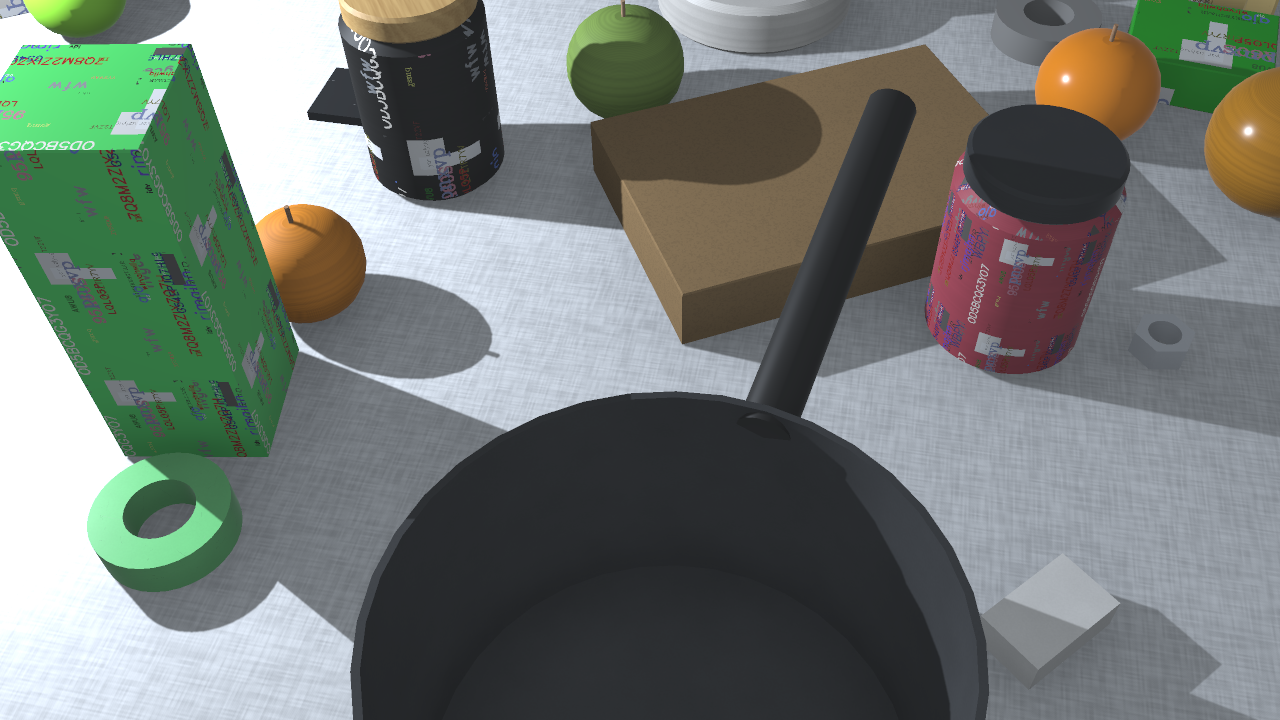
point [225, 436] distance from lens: 0.566 metres
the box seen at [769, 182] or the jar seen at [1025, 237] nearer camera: the jar
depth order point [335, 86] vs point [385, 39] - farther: point [335, 86]
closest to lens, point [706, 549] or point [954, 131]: point [706, 549]
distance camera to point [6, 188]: 0.455 metres
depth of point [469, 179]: 0.690 metres
